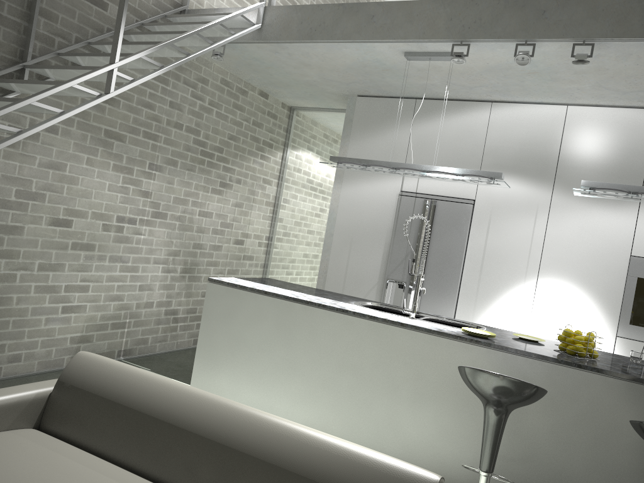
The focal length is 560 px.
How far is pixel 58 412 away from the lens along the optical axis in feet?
8.28

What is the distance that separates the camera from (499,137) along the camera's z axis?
5.30 metres

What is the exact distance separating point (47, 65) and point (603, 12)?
144 inches

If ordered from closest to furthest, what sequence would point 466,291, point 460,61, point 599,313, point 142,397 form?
point 142,397, point 460,61, point 599,313, point 466,291

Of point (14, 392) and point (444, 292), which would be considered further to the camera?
point (444, 292)

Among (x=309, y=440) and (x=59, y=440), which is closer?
(x=309, y=440)

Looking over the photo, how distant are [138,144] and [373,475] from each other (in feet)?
12.8

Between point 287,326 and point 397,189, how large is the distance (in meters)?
2.29

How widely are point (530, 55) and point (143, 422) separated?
3306mm

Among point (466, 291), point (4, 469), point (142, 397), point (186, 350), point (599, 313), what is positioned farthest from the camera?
point (186, 350)

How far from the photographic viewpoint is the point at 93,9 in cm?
434

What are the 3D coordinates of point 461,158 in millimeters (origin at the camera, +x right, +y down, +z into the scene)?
(1360, -807, 5443)

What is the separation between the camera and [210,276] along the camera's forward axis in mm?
6179

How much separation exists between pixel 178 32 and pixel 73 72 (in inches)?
34.3

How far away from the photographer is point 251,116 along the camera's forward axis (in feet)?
21.0

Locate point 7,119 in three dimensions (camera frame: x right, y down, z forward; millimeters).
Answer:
(-2183, -846, 3875)

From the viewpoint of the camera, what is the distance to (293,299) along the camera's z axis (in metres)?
4.01

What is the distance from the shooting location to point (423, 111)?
5644 millimetres

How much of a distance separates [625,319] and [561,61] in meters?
2.24

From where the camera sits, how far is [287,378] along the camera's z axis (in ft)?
13.1

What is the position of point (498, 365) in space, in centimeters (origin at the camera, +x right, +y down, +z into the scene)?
(106, 74, 336)

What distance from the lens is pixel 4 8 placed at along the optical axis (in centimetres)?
373

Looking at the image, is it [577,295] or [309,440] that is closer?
[309,440]
